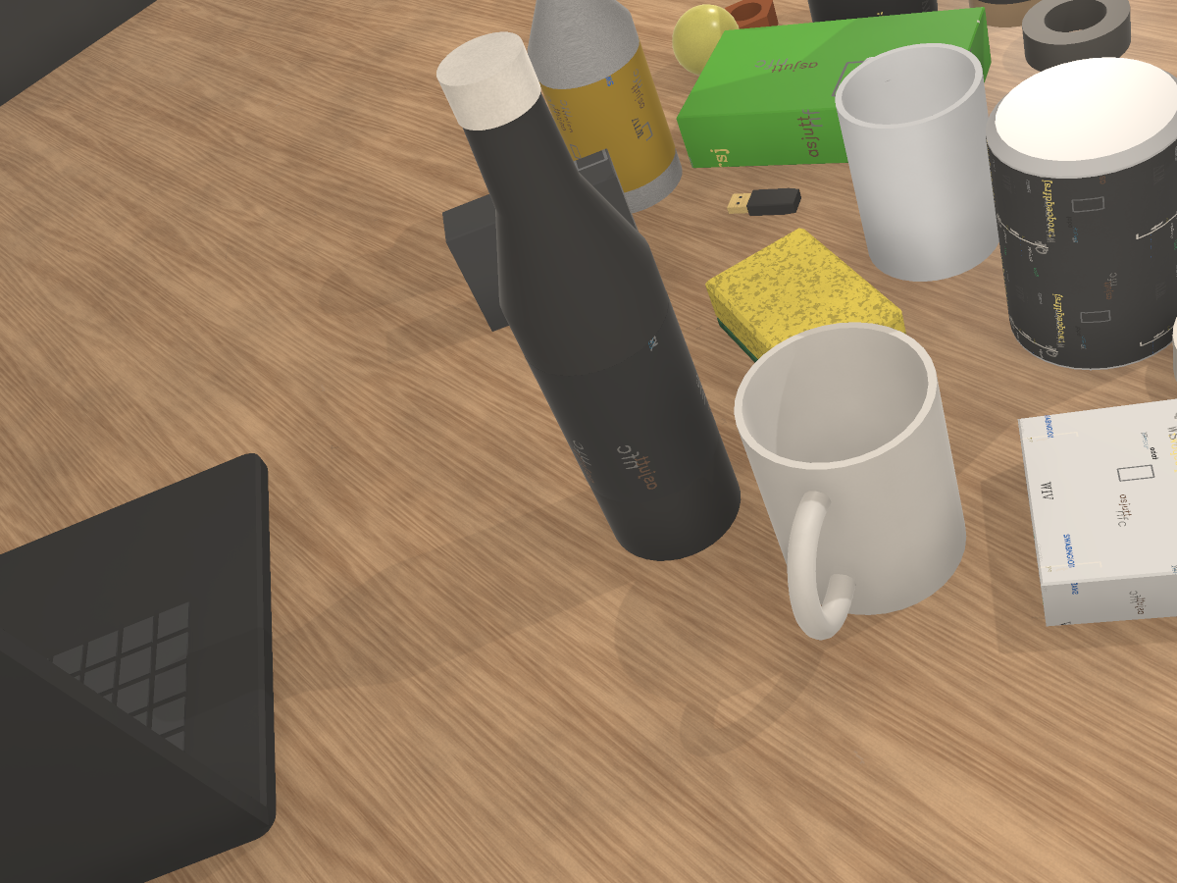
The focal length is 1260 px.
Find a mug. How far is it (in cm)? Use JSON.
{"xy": [865, 498], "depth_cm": 44.1}
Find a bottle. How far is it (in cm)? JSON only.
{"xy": [591, 316], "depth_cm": 44.6}
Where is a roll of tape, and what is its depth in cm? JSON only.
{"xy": [1073, 16], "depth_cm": 69.9}
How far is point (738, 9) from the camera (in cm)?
81.4
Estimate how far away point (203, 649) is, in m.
0.582
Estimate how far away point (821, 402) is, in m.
0.504
